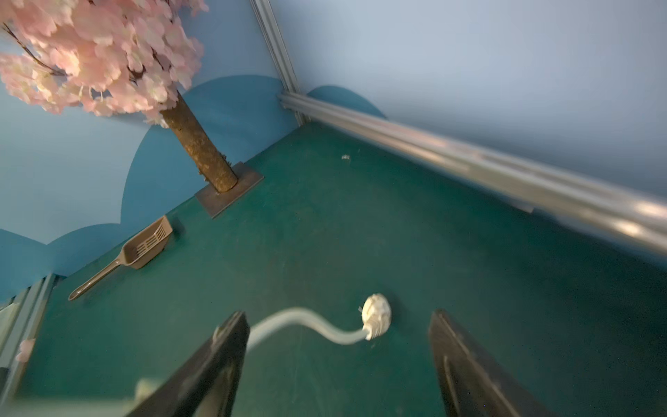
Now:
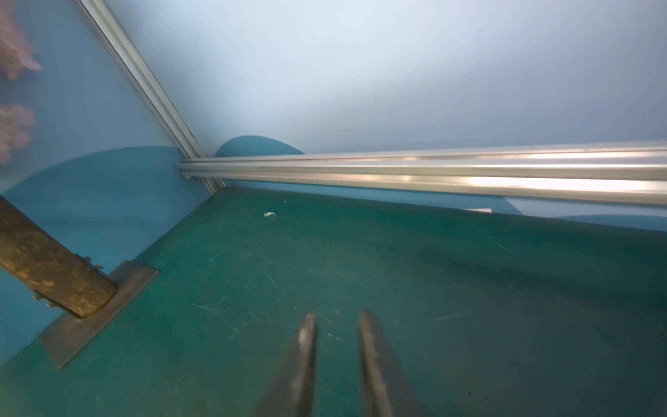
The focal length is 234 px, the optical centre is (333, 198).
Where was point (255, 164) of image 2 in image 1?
[344, 114]
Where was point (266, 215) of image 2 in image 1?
[343, 157]
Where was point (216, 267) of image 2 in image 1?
[303, 187]
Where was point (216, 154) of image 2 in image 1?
[309, 93]
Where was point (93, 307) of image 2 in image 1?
[226, 188]
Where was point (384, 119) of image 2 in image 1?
[464, 108]
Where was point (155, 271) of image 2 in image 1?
[261, 176]
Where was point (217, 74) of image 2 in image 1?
[330, 28]
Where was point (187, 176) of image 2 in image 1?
[284, 106]
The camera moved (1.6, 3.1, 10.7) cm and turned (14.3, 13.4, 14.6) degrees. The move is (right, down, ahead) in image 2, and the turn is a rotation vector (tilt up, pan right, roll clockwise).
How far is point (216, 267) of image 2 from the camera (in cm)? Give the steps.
In image 1: (303, 187)
Lens distortion: small
Without the rotation = (303, 187) rotated by (-14.3, -13.4, -14.6) degrees = (249, 263)
Shift in x = 249 - 216 = 33 px
Pixels from centre = 249 - 333 = -84 px
Depth = (focal length * move right - pixels from centre * move ahead) / shift = (234 * 1.6 - (-84) * 10.7) / 33 = (374.4 - (-898.8)) / 33 = 1273.2 / 33 = 38.6 cm
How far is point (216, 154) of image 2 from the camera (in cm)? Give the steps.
In image 1: (309, 93)
Lens distortion: small, but non-square pixels can throw off triangulation
Depth by eye ≈ 57.8 cm
